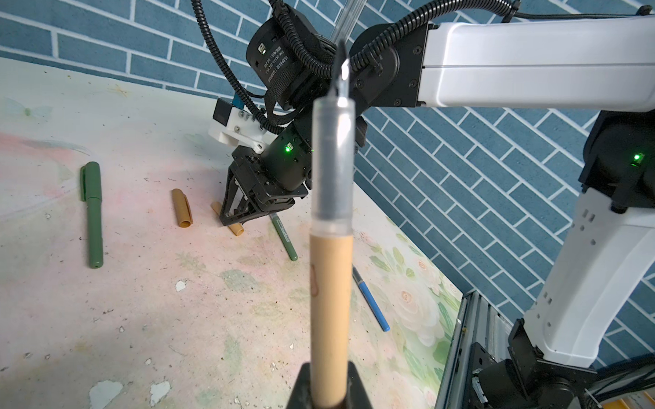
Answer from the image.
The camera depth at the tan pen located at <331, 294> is 2.4 inches.
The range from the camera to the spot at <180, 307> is 9.6 inches.
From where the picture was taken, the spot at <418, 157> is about 27.4 inches away.
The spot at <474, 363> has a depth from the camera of 16.5 inches.
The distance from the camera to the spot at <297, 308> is 12.4 inches.
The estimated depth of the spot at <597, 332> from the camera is 10.1 inches.
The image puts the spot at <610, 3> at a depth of 18.8 inches.
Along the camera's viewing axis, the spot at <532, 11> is 21.0 inches out.
